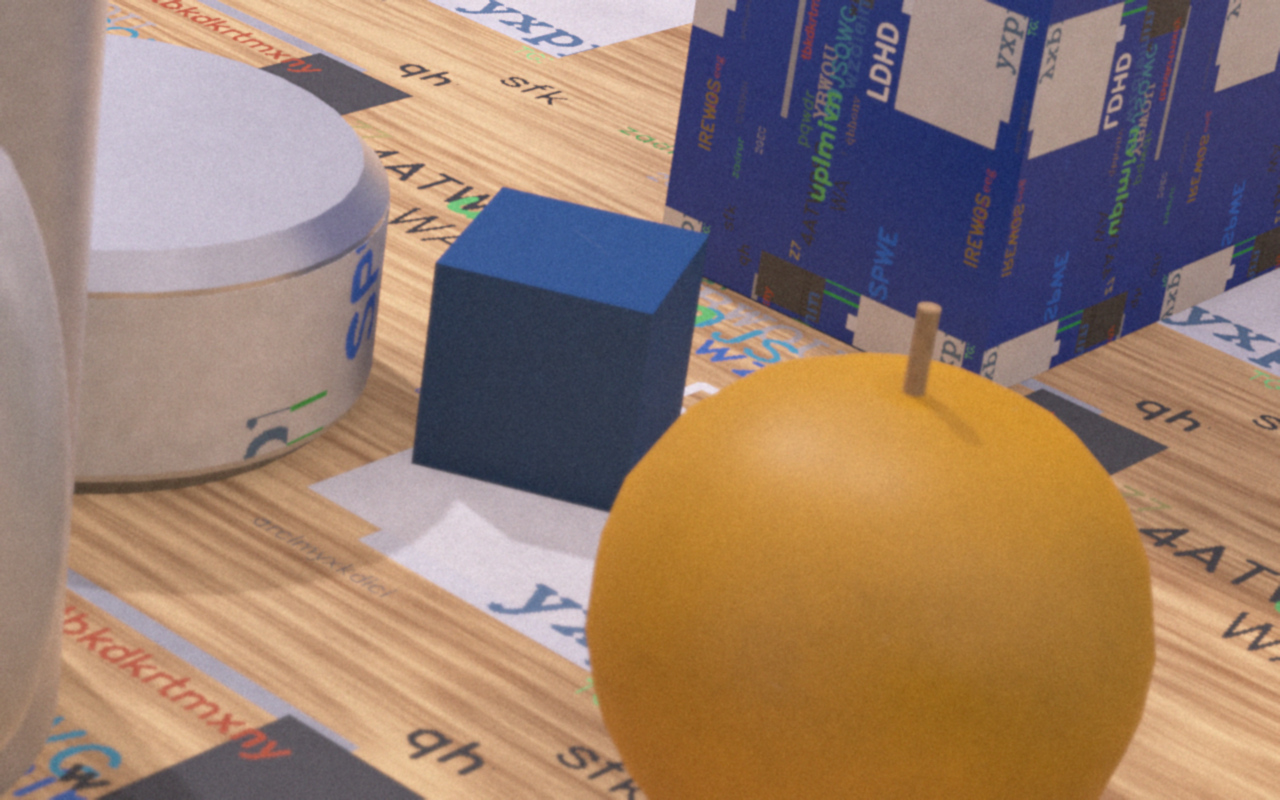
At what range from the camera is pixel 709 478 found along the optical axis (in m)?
0.37

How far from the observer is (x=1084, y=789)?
372 millimetres

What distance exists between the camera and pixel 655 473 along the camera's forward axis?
37.7 cm

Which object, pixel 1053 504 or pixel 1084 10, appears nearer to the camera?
pixel 1053 504

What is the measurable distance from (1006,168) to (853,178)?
0.03 meters

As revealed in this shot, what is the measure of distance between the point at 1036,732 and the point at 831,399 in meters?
0.04

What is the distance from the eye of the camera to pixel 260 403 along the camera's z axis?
1.487 feet

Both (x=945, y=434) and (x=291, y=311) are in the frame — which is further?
(x=291, y=311)

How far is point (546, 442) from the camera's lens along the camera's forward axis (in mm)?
465

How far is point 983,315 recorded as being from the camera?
0.51 meters

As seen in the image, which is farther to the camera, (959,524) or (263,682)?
(263,682)

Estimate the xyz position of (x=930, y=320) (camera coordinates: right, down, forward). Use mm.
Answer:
(31, -8, 370)

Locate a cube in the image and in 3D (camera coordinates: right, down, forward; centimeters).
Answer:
[556, 347], at (-1.1, -0.7, 45.9)

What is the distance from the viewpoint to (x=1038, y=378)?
0.53 metres

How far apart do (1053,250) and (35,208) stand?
20.1cm

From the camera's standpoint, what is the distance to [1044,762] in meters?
0.36

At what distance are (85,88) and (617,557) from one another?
0.249 feet

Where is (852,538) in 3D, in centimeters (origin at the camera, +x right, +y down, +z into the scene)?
(2.2, 1.4, 35.9)
